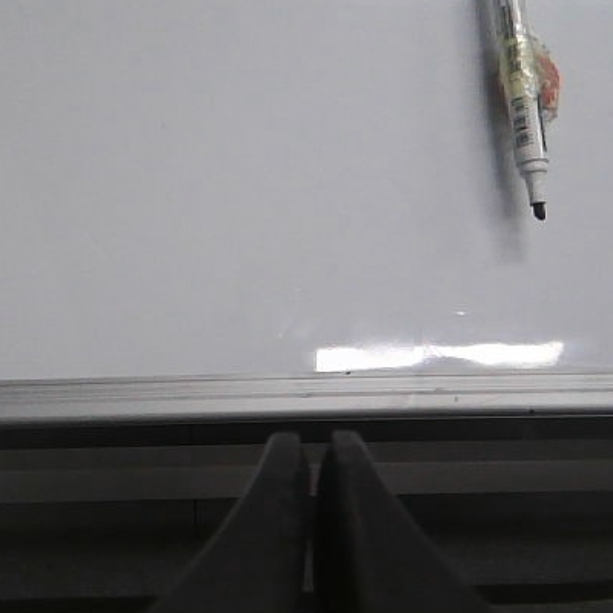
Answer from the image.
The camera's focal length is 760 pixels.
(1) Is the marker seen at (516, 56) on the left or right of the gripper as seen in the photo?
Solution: Easy: right.
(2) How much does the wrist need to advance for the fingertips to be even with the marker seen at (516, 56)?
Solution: Around 262 mm to go.
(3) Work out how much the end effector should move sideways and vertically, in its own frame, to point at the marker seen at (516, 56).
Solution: Move 97 mm to the right and 42 mm up.
